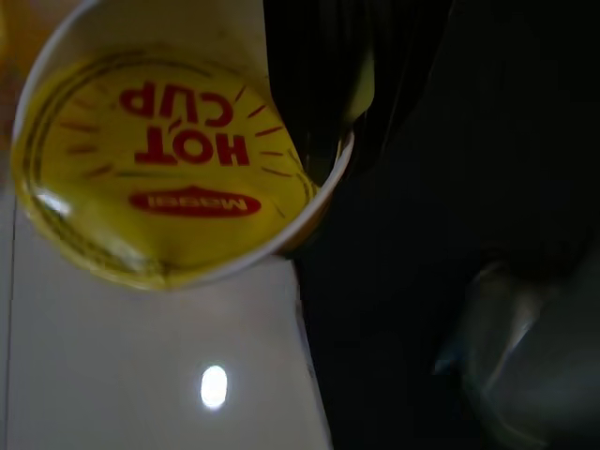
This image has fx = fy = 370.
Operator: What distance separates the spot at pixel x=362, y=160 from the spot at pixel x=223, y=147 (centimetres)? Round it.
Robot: They're about 5 cm apart.
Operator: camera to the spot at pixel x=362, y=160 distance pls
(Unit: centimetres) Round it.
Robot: It's roughly 8 cm from the lens.
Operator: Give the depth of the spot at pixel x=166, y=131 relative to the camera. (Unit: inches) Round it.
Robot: The depth is 4 in.
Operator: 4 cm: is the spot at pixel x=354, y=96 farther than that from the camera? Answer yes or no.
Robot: Yes.
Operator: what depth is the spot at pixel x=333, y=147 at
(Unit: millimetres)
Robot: That's 79 mm.
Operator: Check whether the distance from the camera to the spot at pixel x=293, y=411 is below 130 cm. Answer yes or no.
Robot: Yes.
